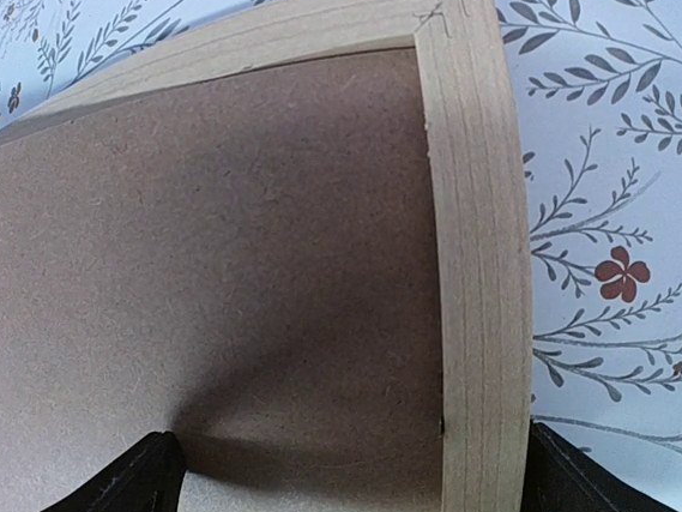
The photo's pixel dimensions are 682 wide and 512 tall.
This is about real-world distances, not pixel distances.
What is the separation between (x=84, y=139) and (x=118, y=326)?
6.6 centimetres

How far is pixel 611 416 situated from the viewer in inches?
3.45

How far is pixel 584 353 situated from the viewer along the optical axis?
90mm

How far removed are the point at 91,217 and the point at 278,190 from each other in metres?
0.071

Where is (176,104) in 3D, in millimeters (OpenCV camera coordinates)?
(-48, -44, 107)

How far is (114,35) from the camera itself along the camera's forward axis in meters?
0.135

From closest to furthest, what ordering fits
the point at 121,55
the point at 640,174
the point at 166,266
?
the point at 640,174
the point at 166,266
the point at 121,55

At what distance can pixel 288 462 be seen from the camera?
0.334 ft

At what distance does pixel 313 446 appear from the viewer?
0.100 metres

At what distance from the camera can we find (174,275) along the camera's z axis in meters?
0.108

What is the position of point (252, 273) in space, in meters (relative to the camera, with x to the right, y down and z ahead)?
(-0.022, 0.005, 0.101)

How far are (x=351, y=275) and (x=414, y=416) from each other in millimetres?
37

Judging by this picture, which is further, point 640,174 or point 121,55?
point 121,55

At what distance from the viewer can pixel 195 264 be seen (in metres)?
0.106

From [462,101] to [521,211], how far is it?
0.027m

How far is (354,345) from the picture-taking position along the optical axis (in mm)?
95

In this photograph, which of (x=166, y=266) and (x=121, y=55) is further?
(x=121, y=55)

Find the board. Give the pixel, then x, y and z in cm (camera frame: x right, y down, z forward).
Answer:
[194,239], at (-4.0, -0.4, 10.6)
